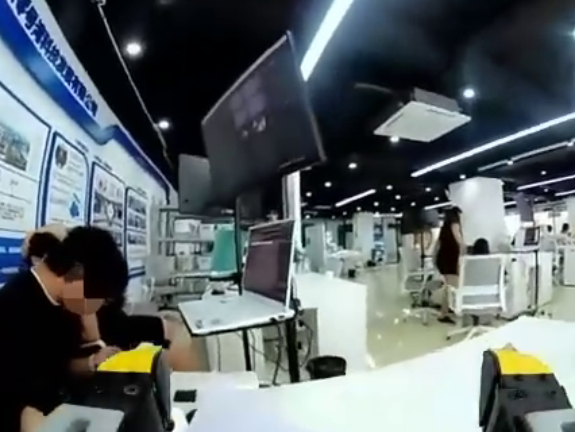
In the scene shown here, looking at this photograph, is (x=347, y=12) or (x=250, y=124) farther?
(x=347, y=12)

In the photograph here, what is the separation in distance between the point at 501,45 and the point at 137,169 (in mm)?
4679

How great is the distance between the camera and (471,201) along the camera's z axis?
481.7 centimetres

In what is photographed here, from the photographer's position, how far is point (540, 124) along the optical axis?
105.92 inches

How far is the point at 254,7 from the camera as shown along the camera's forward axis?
184.7cm

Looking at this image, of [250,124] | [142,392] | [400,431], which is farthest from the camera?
[250,124]

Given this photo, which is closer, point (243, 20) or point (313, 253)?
point (243, 20)

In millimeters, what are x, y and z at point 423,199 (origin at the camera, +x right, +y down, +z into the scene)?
(2625, -346, 5089)

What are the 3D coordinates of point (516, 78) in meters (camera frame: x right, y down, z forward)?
(2.509, -1.616, 2.155)

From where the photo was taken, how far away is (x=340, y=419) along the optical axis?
15.84 inches

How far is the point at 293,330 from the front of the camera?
2.778 feet

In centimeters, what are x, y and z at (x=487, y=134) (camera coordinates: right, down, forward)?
(309.9, -133.9, 353.1)

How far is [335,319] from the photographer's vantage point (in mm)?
2023

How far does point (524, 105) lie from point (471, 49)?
1.47 meters

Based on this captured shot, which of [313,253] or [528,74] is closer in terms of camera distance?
[528,74]

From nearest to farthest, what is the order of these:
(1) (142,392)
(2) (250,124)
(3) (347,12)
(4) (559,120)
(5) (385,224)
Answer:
(1) (142,392), (2) (250,124), (3) (347,12), (4) (559,120), (5) (385,224)

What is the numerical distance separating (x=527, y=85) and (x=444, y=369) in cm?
350.5

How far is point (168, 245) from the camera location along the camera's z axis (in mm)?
5281

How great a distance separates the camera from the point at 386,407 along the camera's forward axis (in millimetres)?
422

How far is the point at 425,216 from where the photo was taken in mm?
4524

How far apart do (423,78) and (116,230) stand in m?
3.87

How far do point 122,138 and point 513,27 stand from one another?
434.1 centimetres

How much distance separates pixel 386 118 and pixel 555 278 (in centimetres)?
422.7
